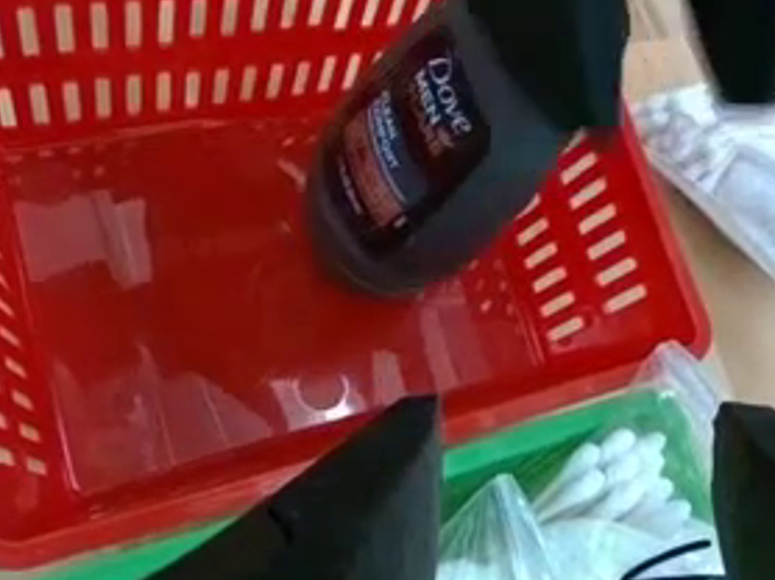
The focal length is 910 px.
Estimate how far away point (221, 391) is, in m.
0.217
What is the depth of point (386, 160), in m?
0.179
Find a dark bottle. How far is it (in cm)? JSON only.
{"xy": [439, 154], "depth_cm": 16.9}
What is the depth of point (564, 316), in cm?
24.3
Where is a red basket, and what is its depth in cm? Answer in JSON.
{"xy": [110, 79], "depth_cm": 21.0}
